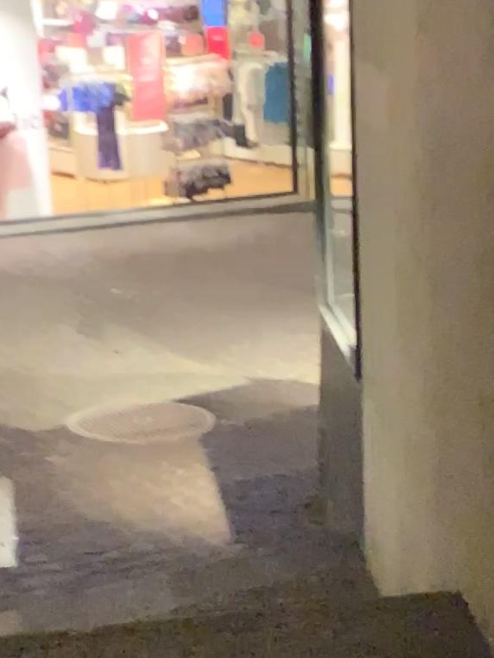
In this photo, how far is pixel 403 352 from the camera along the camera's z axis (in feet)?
11.4

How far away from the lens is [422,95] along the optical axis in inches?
121

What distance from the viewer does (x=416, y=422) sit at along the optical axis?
3450 mm

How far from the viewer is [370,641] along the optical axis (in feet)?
9.49

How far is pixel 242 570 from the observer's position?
4625 millimetres
